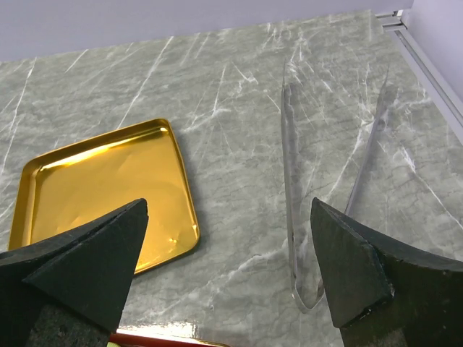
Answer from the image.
Query: What is the remaining forward travel for the fingers to reach the lid at (109, 188)?
Result: Roughly 98 millimeters.
Query: left or right for the lid at (109, 188)
Result: Left.
